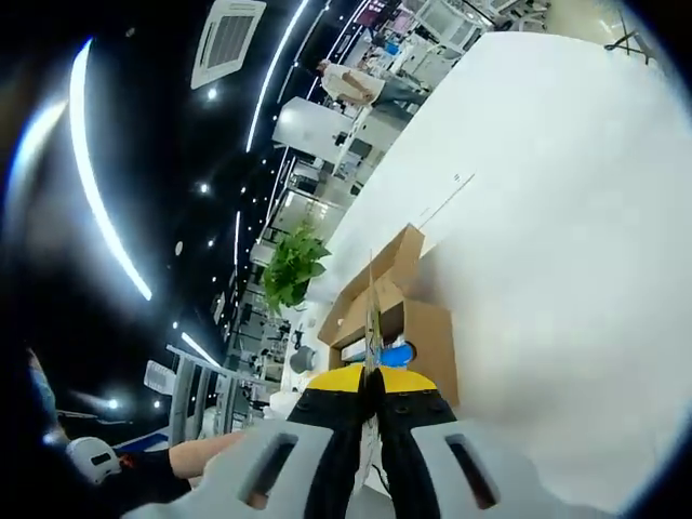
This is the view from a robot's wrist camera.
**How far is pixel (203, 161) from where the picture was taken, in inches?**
96.1

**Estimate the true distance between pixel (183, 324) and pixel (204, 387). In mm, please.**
1287

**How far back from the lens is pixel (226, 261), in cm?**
455.3

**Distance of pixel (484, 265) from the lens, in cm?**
29.6

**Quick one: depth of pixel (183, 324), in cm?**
295.9

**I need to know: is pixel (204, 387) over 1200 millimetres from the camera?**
Yes

